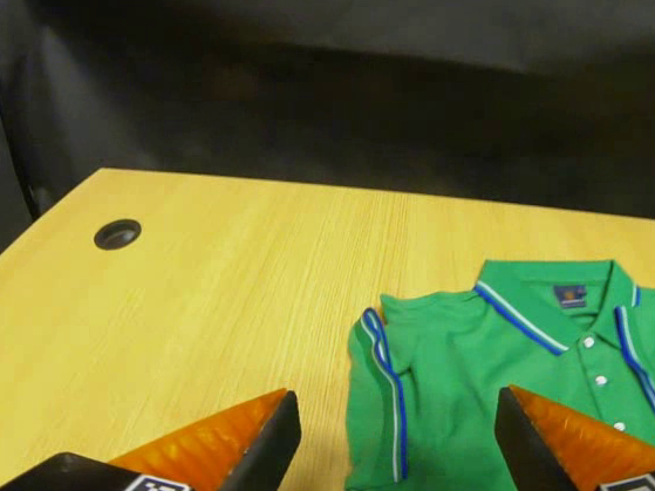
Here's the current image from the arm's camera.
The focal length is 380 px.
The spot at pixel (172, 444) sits 9 cm from the camera.
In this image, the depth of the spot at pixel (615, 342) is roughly 23 cm.
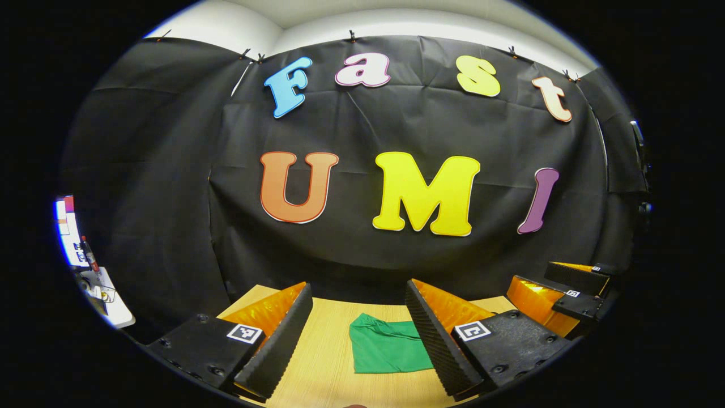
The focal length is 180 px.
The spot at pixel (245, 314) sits 8 cm from the camera.
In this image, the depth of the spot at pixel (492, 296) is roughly 59 cm.
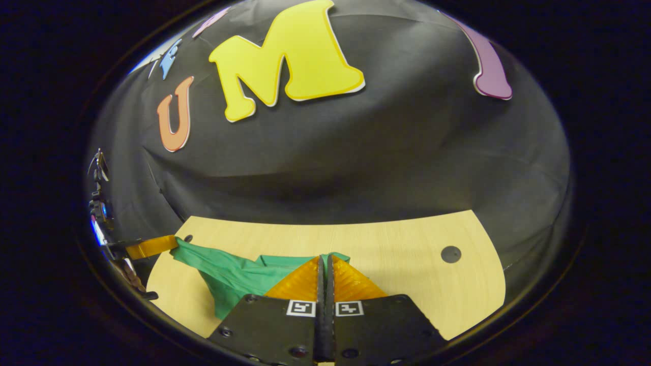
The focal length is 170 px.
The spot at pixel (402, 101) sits 22 cm from the camera.
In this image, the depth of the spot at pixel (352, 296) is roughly 7 cm.
